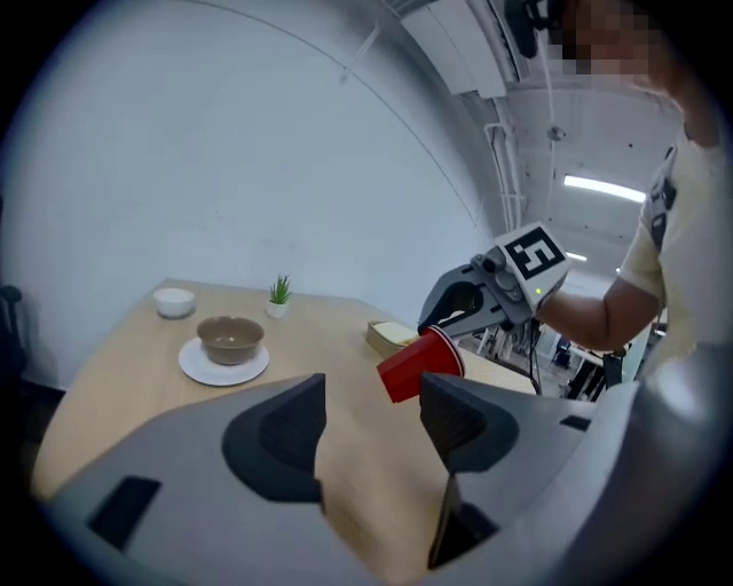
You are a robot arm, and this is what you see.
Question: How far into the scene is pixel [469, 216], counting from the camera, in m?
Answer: ~2.222m

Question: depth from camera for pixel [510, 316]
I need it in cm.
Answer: ~16.5cm

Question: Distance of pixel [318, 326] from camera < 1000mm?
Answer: yes

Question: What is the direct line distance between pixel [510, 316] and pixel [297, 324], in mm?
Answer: ~498mm

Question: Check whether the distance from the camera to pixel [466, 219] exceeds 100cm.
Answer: yes

